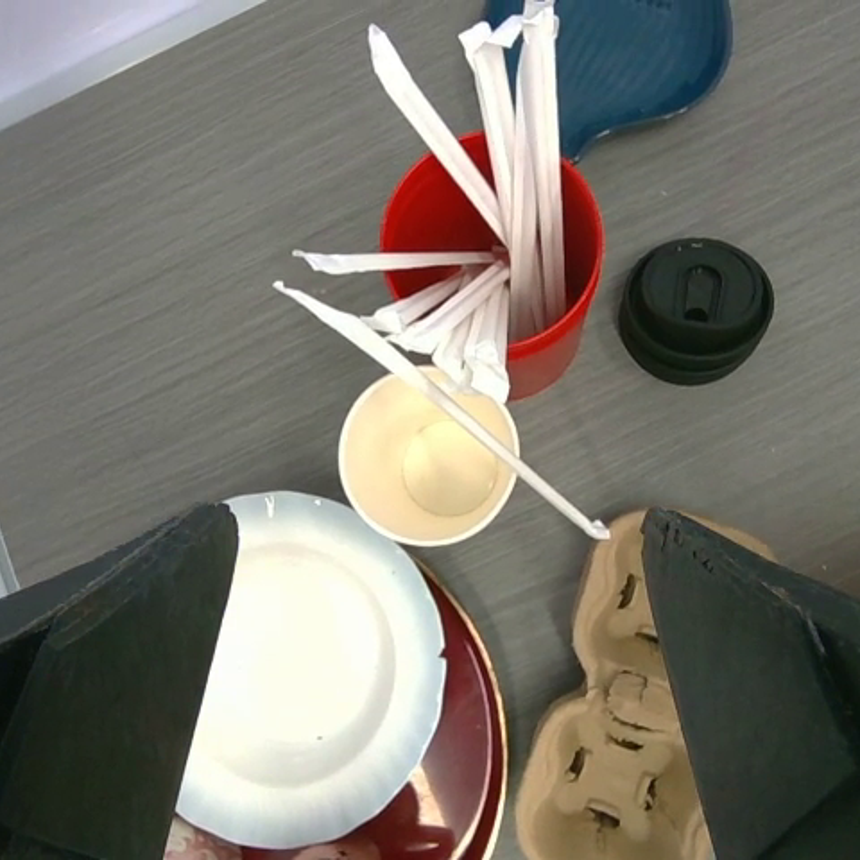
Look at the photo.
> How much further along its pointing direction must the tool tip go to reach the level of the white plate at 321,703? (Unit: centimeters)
7.1cm from the fingertips.
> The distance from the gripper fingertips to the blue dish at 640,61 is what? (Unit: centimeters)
44.3cm in a straight line.
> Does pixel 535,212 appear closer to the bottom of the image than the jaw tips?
No.
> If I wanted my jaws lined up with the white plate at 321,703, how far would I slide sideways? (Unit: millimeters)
79mm to the left.
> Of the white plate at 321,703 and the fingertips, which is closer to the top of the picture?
The fingertips are nearer the top of the picture than the white plate at 321,703.
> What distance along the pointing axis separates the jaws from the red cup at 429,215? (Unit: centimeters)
Something like 23.2cm.
